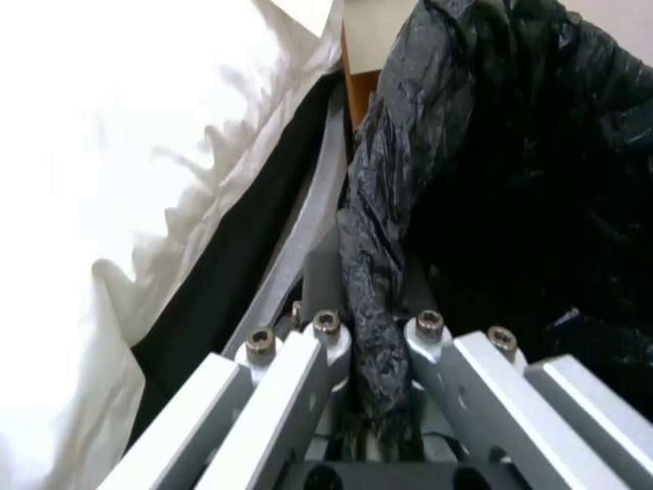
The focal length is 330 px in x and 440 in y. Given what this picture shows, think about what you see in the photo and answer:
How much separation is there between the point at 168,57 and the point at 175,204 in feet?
0.378

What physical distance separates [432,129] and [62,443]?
27.1 centimetres

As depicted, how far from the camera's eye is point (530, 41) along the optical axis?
0.147 metres

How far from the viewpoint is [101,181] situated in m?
0.259

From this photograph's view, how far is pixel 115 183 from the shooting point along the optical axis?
27.0cm

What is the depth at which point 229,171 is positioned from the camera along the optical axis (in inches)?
17.34

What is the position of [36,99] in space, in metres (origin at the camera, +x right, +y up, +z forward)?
(-0.205, 0.077, 0.230)

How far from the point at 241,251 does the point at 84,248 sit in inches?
11.43

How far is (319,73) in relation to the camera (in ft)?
2.227

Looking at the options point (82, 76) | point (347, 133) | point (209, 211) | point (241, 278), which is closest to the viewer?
point (82, 76)

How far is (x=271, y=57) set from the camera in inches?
20.00

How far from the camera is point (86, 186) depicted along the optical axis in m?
0.247

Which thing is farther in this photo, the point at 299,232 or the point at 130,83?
the point at 299,232

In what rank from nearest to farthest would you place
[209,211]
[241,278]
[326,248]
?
[326,248], [209,211], [241,278]

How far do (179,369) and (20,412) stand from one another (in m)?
0.230

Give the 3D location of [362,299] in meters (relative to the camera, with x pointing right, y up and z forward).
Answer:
(0.011, -0.013, 0.104)

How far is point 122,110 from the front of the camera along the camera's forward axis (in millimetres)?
285

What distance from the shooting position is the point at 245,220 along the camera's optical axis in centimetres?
52.9

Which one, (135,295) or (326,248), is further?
(135,295)

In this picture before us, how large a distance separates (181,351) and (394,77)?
1.288ft

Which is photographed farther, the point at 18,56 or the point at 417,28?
the point at 18,56

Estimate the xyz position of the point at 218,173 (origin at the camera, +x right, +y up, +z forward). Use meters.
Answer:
(-0.136, 0.067, 0.412)

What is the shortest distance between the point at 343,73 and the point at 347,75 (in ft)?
0.442
